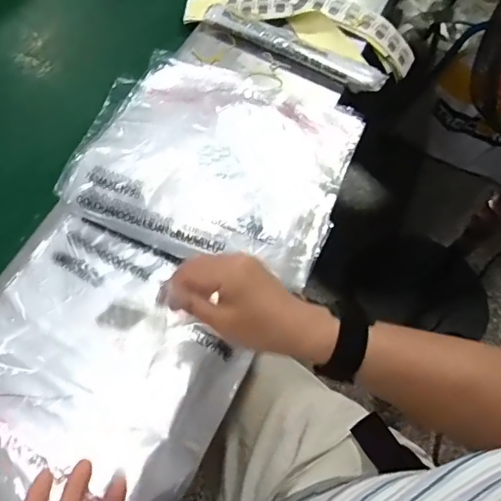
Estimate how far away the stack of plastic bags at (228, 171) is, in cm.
55.6
